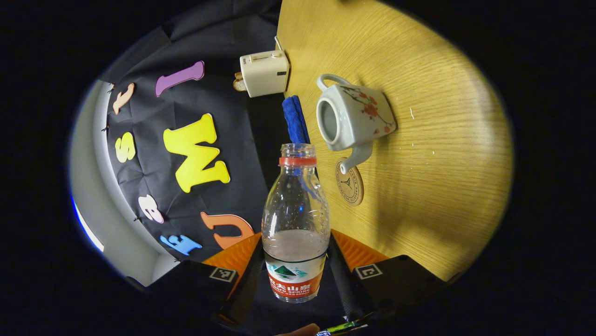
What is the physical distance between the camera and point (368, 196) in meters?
0.206

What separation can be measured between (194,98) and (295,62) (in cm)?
49.1

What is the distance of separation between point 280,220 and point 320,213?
30mm

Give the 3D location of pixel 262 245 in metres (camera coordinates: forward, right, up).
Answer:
(0.111, -0.031, -0.073)

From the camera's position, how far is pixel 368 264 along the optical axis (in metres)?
0.067

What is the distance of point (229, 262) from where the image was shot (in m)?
0.078

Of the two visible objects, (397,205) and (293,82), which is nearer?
(397,205)

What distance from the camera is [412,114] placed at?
93 millimetres

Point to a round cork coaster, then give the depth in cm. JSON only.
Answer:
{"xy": [350, 184], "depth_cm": 24.7}

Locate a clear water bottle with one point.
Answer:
(295,219)

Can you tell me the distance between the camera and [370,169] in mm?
186

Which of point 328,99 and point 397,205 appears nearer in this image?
point 328,99

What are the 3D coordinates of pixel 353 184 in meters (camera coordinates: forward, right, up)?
(0.236, 0.093, -0.024)

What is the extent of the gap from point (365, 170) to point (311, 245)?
147 millimetres

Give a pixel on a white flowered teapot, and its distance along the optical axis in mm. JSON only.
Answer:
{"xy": [358, 116], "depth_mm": 97}

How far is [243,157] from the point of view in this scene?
55.4 centimetres

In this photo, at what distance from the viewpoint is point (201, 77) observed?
1.446ft

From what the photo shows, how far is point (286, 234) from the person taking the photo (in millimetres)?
97

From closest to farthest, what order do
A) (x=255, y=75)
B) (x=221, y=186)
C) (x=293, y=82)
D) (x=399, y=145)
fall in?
(x=399, y=145) < (x=255, y=75) < (x=293, y=82) < (x=221, y=186)

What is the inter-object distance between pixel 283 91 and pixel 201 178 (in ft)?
1.728
